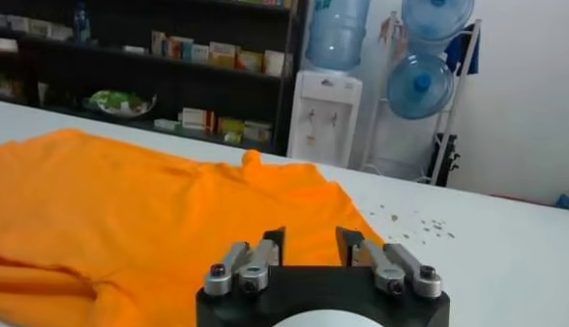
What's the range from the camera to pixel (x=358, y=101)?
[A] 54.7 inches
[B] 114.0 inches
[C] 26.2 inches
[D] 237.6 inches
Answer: [A]
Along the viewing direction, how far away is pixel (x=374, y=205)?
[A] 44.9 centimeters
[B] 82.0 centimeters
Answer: [A]
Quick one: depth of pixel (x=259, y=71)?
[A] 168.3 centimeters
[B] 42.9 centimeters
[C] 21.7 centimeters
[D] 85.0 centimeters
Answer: [A]
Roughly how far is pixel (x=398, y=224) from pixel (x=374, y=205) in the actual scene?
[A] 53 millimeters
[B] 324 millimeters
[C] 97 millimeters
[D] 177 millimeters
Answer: [A]
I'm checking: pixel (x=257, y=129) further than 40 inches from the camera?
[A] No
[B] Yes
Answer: [B]
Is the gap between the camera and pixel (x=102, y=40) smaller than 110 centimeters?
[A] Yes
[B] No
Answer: [B]
